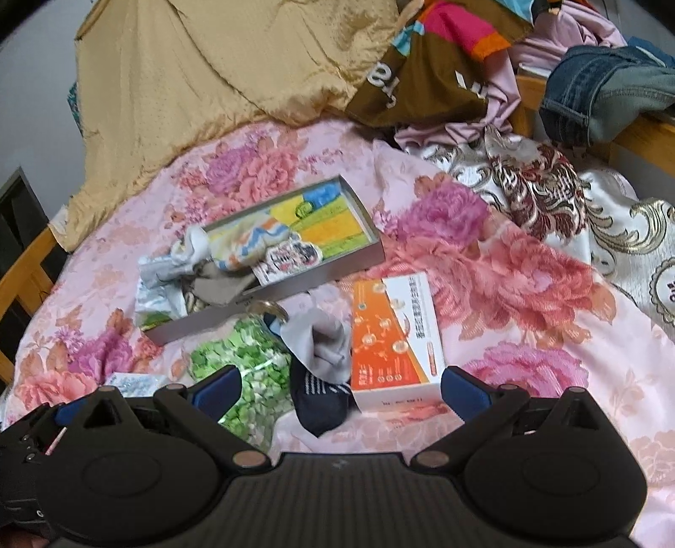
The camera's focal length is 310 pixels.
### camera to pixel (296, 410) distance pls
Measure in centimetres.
Roughly 26.3 centimetres from the viewpoint.

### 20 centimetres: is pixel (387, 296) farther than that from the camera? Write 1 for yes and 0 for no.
1

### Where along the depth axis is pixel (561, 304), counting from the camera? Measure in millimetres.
The depth is 223 millimetres.

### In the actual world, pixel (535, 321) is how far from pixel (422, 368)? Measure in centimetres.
approx 11.3 centimetres

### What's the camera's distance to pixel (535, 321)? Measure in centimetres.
Estimated at 23.9 centimetres.

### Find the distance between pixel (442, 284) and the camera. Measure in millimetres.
It's 340 millimetres away.

